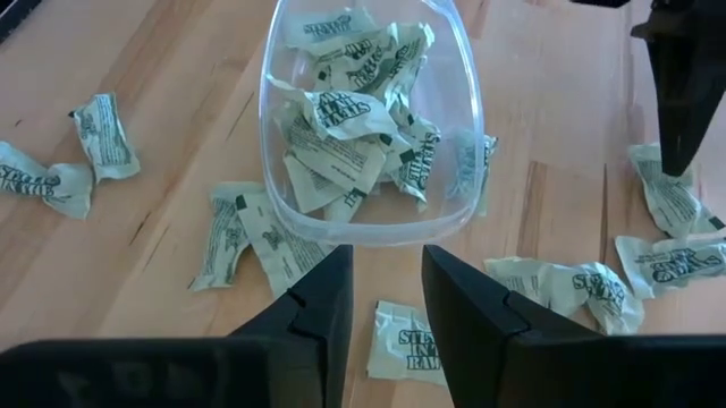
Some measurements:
Prompt: The pale wrapper located at (404,358), left or right of the fingertips, and how much in inches? Positive means right.
Response: 0.4

Prompt: Left or right of the claw is the packet located at (674,261)?
Response: right

Prompt: Project the fingertip-to-pale wrapper located at (404,358) vector onto the approach axis: how long is it in inches?
Response: 1.4

Prompt: How far ahead, along the approach direction, is the packet located at (674,261) from the gripper fingers in inches?
Response: 2.7

